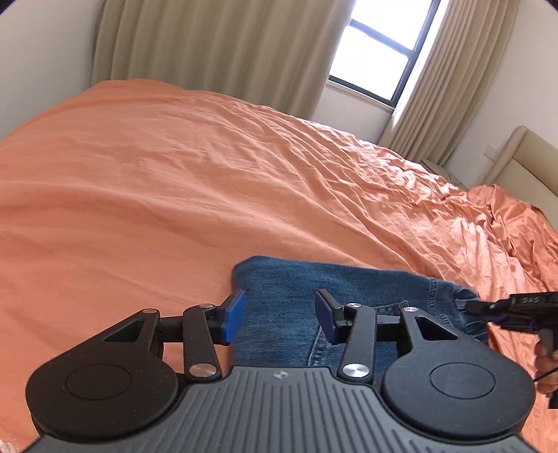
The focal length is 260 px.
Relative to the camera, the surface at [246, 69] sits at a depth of 120.3 cm.
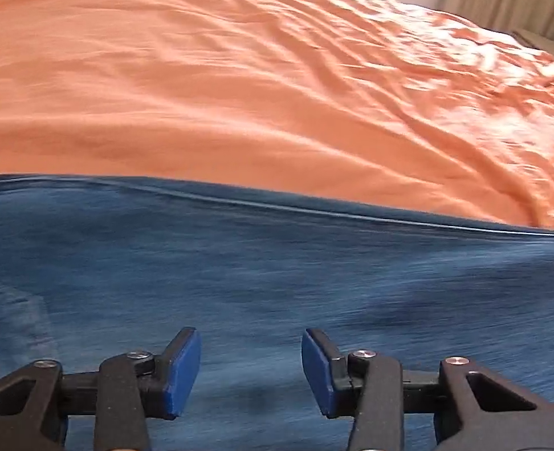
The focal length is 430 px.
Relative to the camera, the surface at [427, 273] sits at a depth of 31.8 cm.
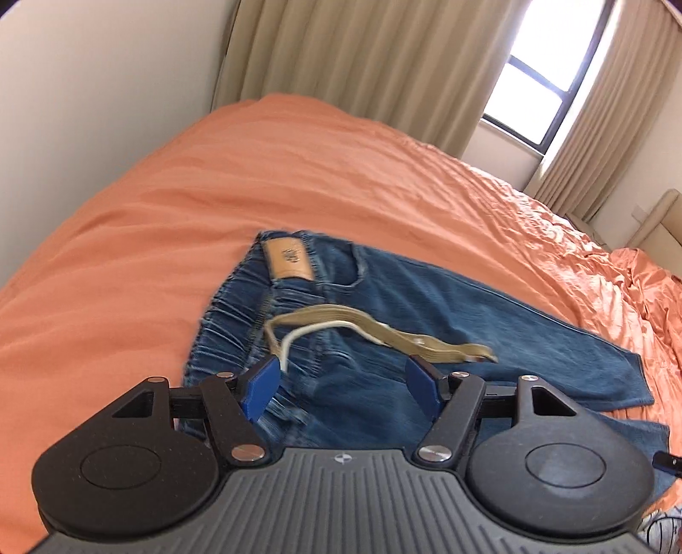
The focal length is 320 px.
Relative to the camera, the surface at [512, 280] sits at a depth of 55.3 cm.
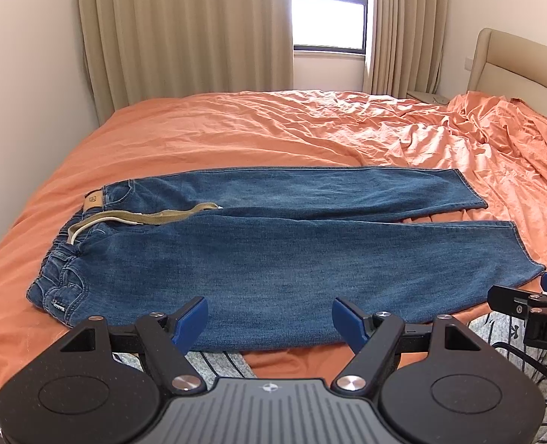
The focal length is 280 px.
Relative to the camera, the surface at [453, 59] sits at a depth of 154.4 cm.
